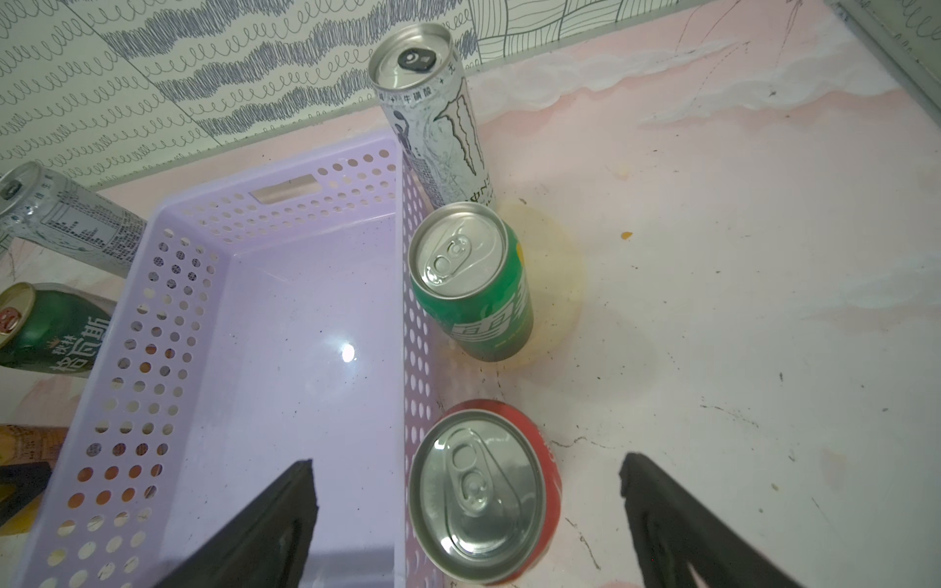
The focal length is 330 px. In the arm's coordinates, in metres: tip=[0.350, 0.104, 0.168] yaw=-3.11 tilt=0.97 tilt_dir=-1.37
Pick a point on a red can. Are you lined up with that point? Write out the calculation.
Red can: at (484, 493)
Where the gripper would land if lowered vertically: (491, 475)
Gap right in the image ≈ -0.003 m
Gap up in the image ≈ -0.005 m
Image right, in the arm's axes = (cos(yaw), sin(yaw)) = (cos(-3.11), sin(-3.11)) = (-1.000, -0.032)
Image up, in the arm's axes = (-sin(yaw), cos(yaw)) = (0.032, -1.000)
Move = gap right · image right + gap up · image up = -0.003 · (-1.000, -0.032) + (-0.005) · (0.032, -1.000) = (0.003, 0.005) m
Goal = tip + move = (0.350, 0.104) + (0.003, 0.005) = (0.353, 0.109) m
Length of the move = √(0.003² + 0.005²) = 0.006 m
Lined up (within 0.02 m)? 0.006 < 0.02, so yes
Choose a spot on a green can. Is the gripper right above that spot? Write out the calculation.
Green can: at (471, 285)
Where the gripper would land if lowered vertically: (491, 475)
Gap right in the image ≈ -0.008 m
Gap up in the image ≈ 0.078 m
Image right, in the arm's axes = (cos(yaw), sin(yaw)) = (cos(-3.11), sin(-3.11)) = (-1.000, -0.032)
Image up, in the arm's axes = (-sin(yaw), cos(yaw)) = (0.032, -1.000)
Move = gap right · image right + gap up · image up = -0.008 · (-1.000, -0.032) + 0.078 · (0.032, -1.000) = (0.010, -0.078) m
Goal = tip + move = (0.350, 0.104) + (0.010, -0.078) = (0.360, 0.026) m
Length of the move = √(0.010² + (-0.078)²) = 0.079 m
Lined up (within 0.02 m)? 0.079 ≥ 0.02, so no
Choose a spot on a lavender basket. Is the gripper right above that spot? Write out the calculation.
Lavender basket: at (153, 356)
Where the gripper would land if lowered vertically: (491, 475)
Gap right in the image ≈ -0.306 m
Gap up in the image ≈ 0.082 m
Image right, in the arm's axes = (cos(yaw), sin(yaw)) = (cos(-3.11), sin(-3.11)) = (-1.000, -0.032)
Image up, in the arm's axes = (-sin(yaw), cos(yaw)) = (0.032, -1.000)
Move = gap right · image right + gap up · image up = -0.306 · (-1.000, -0.032) + 0.082 · (0.032, -1.000) = (0.309, -0.072) m
Goal = tip + move = (0.350, 0.104) + (0.309, -0.072) = (0.659, 0.032) m
Length of the move = √(0.309² + (-0.072)²) = 0.317 m
Lined up (within 0.02 m)? 0.317 ≥ 0.02, so no
